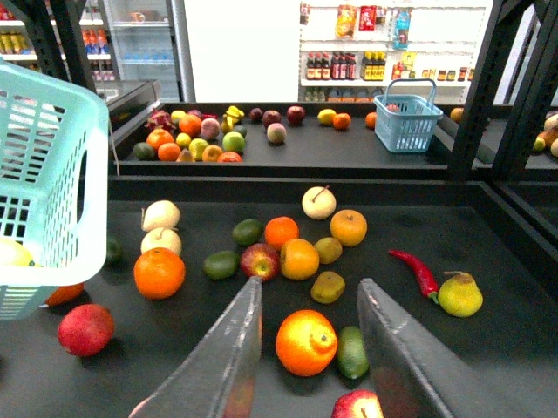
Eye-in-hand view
Input: Find the depth of the shelf at (488, 262). Round it.
Output: 77 centimetres.
Input: What's the range from the camera to the surface at (322, 353)? Round it.
Output: 50 centimetres.
Input: Does the gap between the lens and the surface at (389, 128) exceed 100 centimetres? (yes/no)
Output: Yes.
Input: For the surface at (441, 287) and the surface at (112, 394), which is farther from the camera?
Output: The surface at (441, 287).
